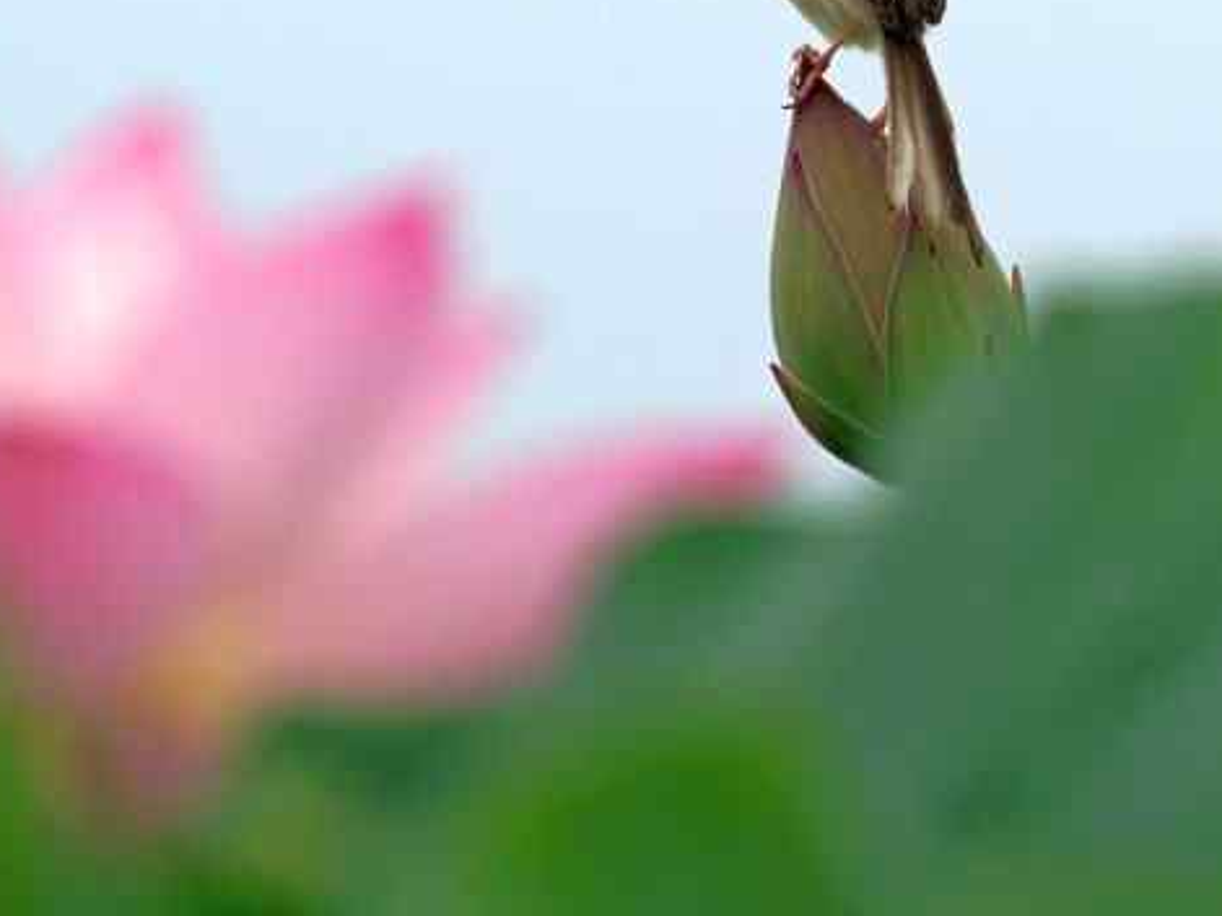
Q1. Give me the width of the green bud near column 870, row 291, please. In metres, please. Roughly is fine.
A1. 0.05 metres

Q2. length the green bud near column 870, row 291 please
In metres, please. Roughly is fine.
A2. 0.08 metres

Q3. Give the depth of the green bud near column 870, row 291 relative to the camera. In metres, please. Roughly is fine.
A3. 0.91 metres

